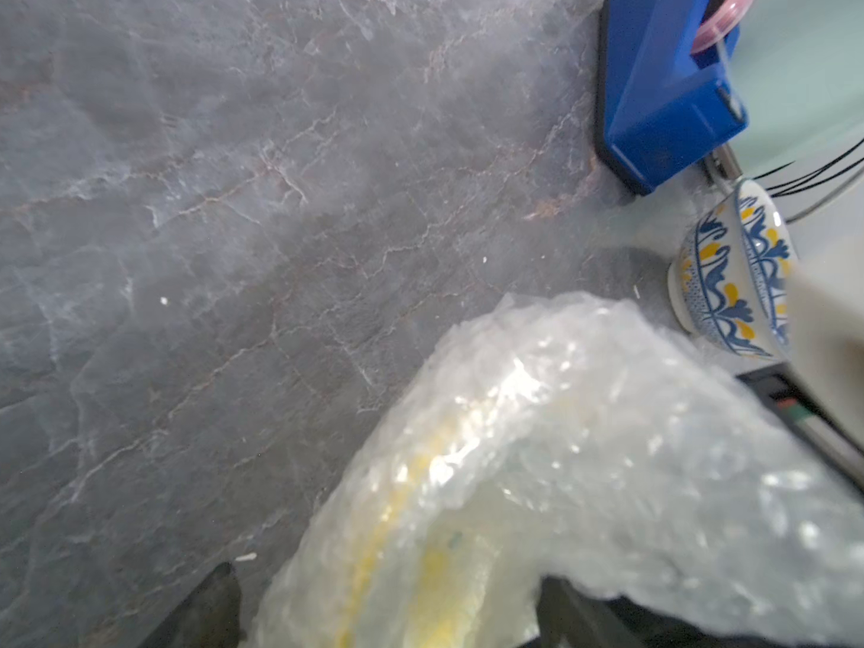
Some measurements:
- lateral gap from the fingertips to the blue-patterned bowl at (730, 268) (mm; use signs: + is right): +208
- the blue-patterned bowl distance along gripper axis (mm): 171
